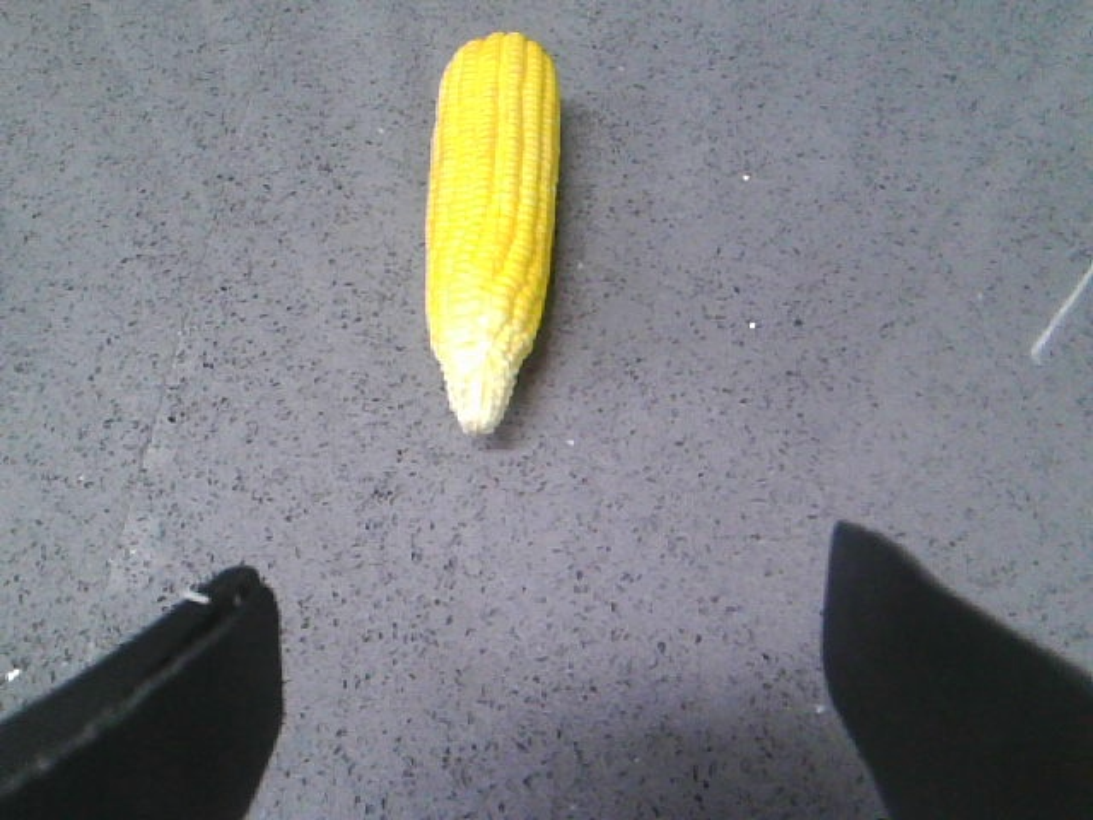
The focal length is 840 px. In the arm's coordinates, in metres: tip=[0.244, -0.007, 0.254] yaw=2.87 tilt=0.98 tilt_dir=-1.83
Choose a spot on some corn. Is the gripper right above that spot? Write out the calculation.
Corn: pixel (499, 110)
Going straight down, the gripper lands at: (578, 807)
Offset right in the picture ≈ -0.020 m
Offset up in the picture ≈ 0.236 m
Picture right, in the arm's axes = (cos(yaw), sin(yaw)) = (cos(2.87), sin(2.87)) = (-0.963, 0.268)
Picture up, in the arm's axes = (-sin(yaw), cos(yaw)) = (-0.268, -0.963)
Move = offset right × picture right + offset up × picture up = -0.020 × (-0.963, 0.268) + 0.236 × (-0.268, -0.963) = (-0.044, -0.233) m
New position = tip + move = (0.244, -0.007) + (-0.044, -0.233) = (0.200, -0.240) m
Length of the move = √((-0.044)² + (-0.233)²) = 0.237 m
Lined up (within 0.02 m)? 0.237 ≥ 0.02, so no
